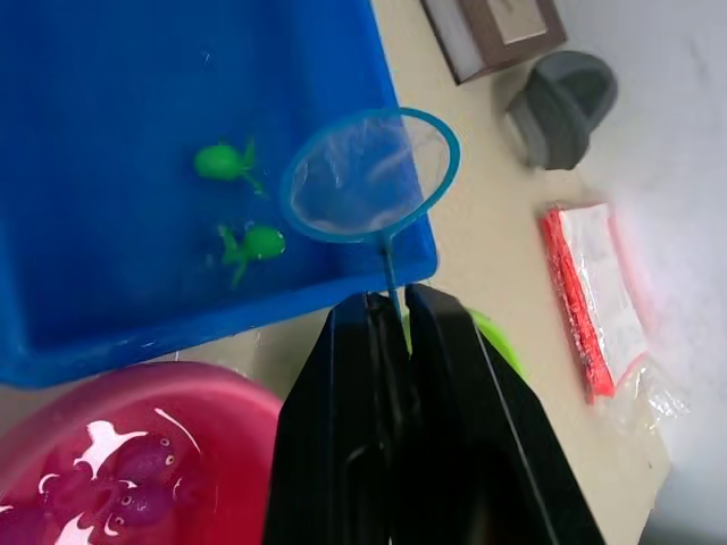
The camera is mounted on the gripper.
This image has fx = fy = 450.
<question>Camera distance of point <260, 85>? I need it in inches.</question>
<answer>approx. 10 in</answer>
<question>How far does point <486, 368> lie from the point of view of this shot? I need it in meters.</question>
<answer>approx. 0.07 m</answer>
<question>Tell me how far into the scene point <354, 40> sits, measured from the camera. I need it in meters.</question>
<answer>approx. 0.23 m</answer>
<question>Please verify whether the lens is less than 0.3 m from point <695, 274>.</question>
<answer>no</answer>
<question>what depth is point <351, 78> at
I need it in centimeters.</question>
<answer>approx. 24 cm</answer>
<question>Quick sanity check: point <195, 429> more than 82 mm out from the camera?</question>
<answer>yes</answer>
